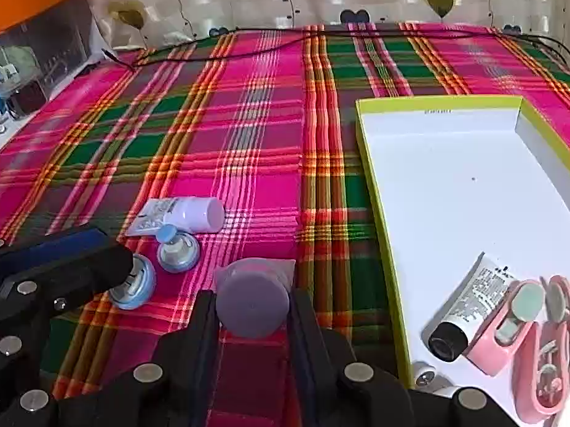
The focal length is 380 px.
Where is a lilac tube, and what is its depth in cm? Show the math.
Location: (254, 298)
Endpoints: (216, 296), (289, 301)
Apparent span = √((289 - 216)² + (301 - 296)²) = 73 px
Real span ≈ 2.2 cm
Distance from the camera = focal length × real span / apparent span = 380 × 2.2 / 73 = 11.5 cm
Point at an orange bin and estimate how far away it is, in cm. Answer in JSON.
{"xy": [5, 3], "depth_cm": 42.0}
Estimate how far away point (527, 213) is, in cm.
20.2
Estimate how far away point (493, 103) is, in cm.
25.6
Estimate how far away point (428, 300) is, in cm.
17.8
